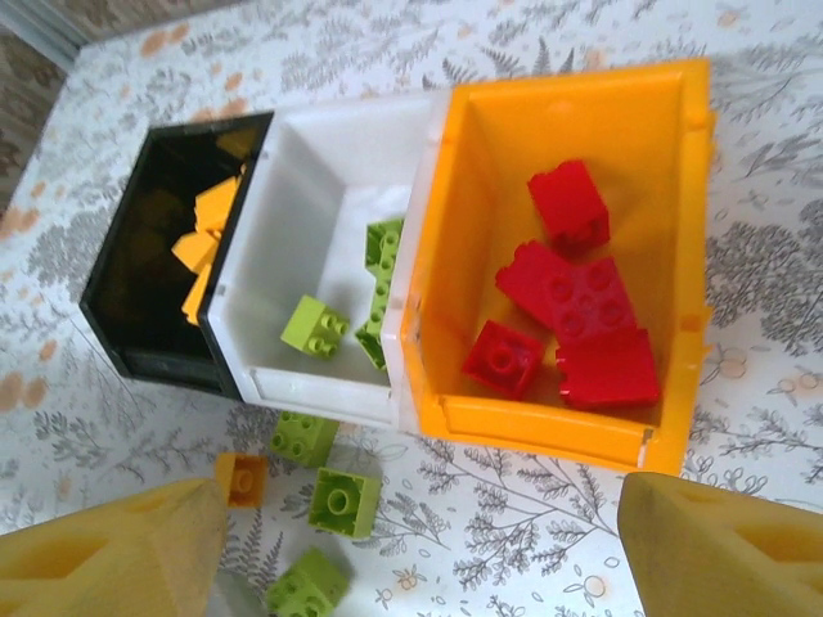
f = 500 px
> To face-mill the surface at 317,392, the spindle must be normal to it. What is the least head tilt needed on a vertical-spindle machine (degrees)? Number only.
38
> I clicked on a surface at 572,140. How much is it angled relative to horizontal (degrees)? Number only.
85
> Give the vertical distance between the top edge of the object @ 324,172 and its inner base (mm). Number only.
77
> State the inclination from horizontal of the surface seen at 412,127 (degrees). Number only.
89
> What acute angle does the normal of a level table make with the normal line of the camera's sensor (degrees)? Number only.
31
